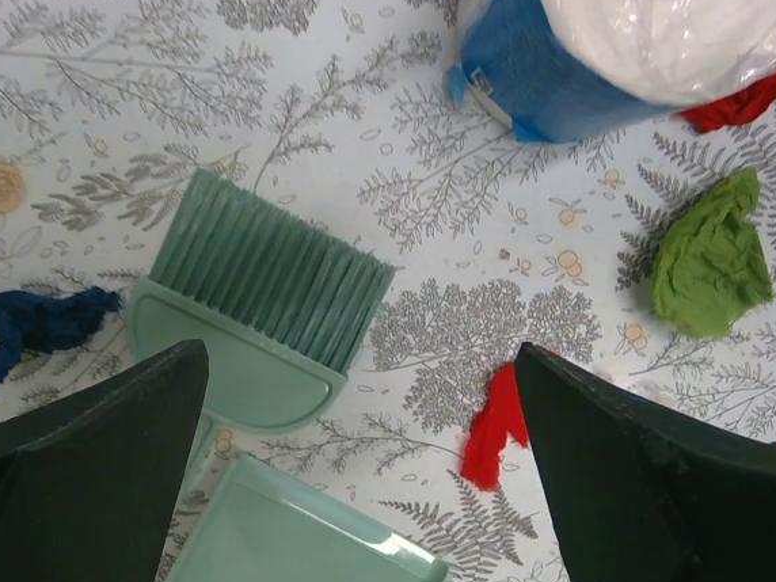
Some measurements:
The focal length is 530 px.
**From the camera's angle, does the green scrap at pixel (712, 278) head right if it's pushed at the dark blue scrap at pixel (29, 320)?**
no

**If I exchange the positions of the green scrap at pixel (712, 278) and the dark blue scrap at pixel (29, 320), which way does the green scrap at pixel (712, 278) travel in this photo, right or left?**
left

